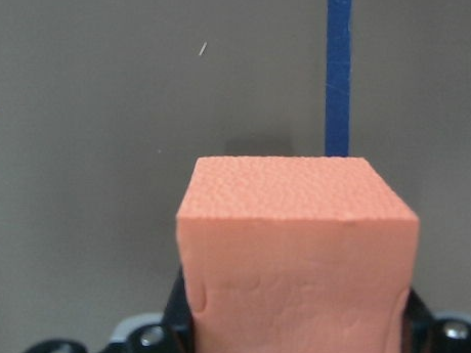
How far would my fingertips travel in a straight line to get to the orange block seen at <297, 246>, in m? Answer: 0.049m
